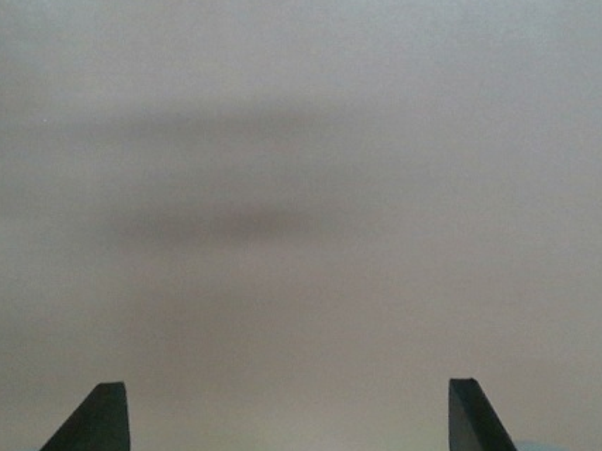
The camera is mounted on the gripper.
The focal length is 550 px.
Seen from the camera, pixel (x=332, y=333) lies at a depth of 619 mm.
Seen from the camera, pixel (x=387, y=258) lies at a depth of 580 mm.
Seen from the camera, pixel (x=567, y=309) lies at a depth of 581 mm.
Seen from the camera, pixel (x=339, y=16) lies at a depth of 495 mm.
Seen from the camera, pixel (x=384, y=319) lies at a depth of 607 mm.
